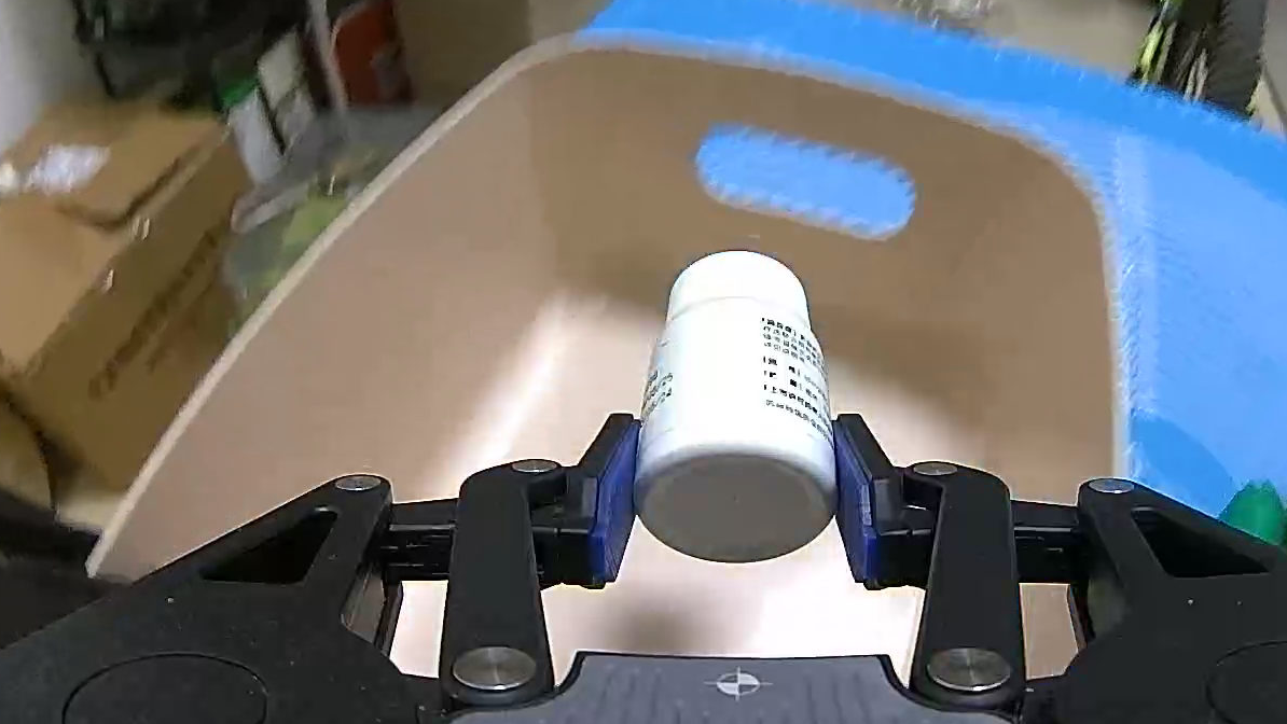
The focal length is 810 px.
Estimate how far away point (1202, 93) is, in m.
0.67
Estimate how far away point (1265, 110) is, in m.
1.36
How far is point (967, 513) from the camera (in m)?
0.08
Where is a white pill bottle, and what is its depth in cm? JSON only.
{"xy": [733, 469], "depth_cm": 11.5}
